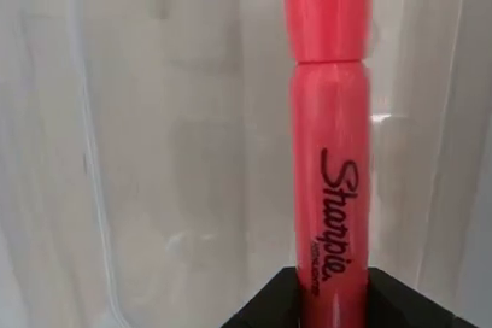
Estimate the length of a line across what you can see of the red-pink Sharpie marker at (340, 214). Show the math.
Physical size ≈ 1.6 cm
Edge pixels: (294, 214), (368, 214)
Size in the image = 368 - 294 = 74 px
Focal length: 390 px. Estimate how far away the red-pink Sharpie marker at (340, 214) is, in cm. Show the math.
Depth = focal length · physical size / size in the image = 390 · 1.6 / 74 = 8.4 cm
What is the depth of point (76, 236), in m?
0.144
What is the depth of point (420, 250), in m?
0.144
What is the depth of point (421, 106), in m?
0.127
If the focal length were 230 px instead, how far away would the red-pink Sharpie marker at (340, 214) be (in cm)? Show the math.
Depth = focal length · physical size / size in the image = 230 · 1.6 / 74 = 5.0 cm
